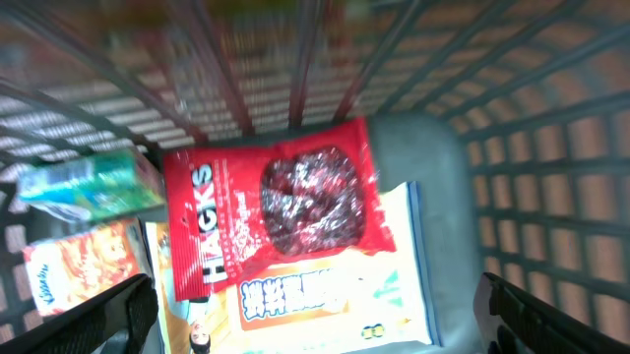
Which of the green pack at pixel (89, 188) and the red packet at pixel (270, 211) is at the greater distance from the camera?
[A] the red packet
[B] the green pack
A
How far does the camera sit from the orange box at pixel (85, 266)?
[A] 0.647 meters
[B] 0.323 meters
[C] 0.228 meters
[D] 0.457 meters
C
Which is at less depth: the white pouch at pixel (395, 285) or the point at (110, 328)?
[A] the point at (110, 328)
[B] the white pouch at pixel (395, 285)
A
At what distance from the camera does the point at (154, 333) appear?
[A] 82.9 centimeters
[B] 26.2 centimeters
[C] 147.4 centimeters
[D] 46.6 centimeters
B
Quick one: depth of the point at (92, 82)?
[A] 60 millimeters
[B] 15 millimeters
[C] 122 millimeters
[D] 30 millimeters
C
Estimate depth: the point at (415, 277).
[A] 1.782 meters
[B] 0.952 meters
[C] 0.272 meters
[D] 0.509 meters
C
